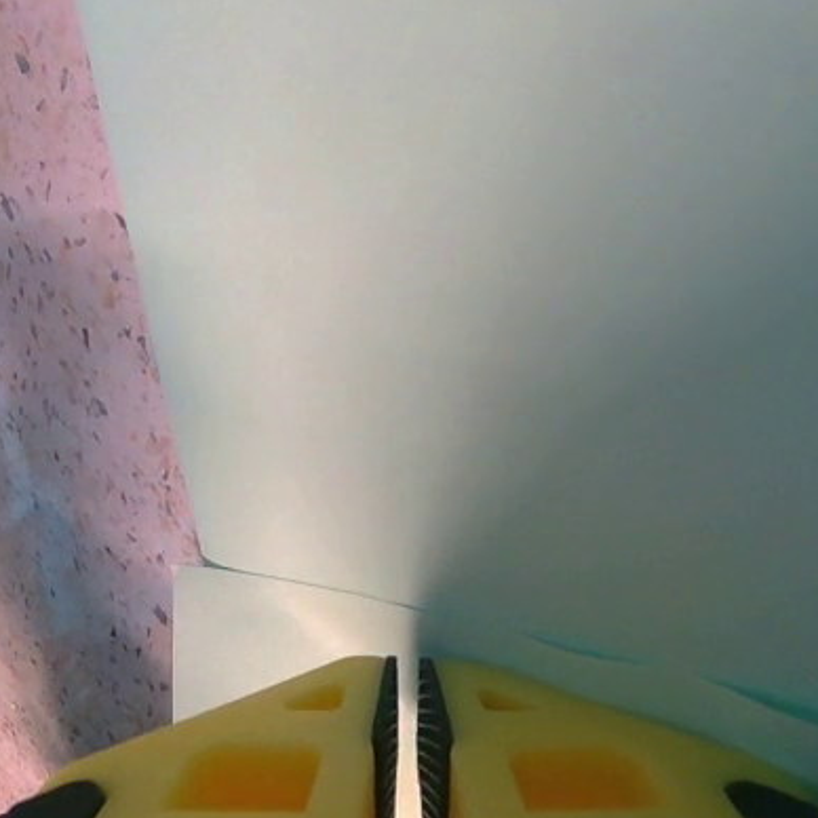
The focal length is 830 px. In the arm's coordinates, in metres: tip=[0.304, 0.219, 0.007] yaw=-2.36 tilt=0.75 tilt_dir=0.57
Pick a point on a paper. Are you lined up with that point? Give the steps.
Paper: pixel (254, 633)
Where the gripper would land if lowered straight down: (428, 684)
Error right in the image ≈ -0.033 m
Error up in the image ≈ -0.008 m (measured in the arm's xy plane; from this camera angle, the point appears above the landing spot)
Image right, in the arm's axes = (cos(yaw), sin(yaw)) = (cos(-2.36), sin(-2.36)) = (-0.710, -0.704)
Image up, in the arm's axes = (-sin(yaw), cos(yaw)) = (0.704, -0.710)
Move = error right × image right + error up × image up = -0.033 × (-0.710, -0.704) + (-0.008) × (0.704, -0.710) = (0.018, 0.029) m
New position = tip + move = (0.304, 0.219) + (0.018, 0.029) = (0.322, 0.248) m
Length of the move = √(0.018² + 0.029²) = 0.034 m
Lined up (within 0.02 m)? 0.034 ≥ 0.02, so no
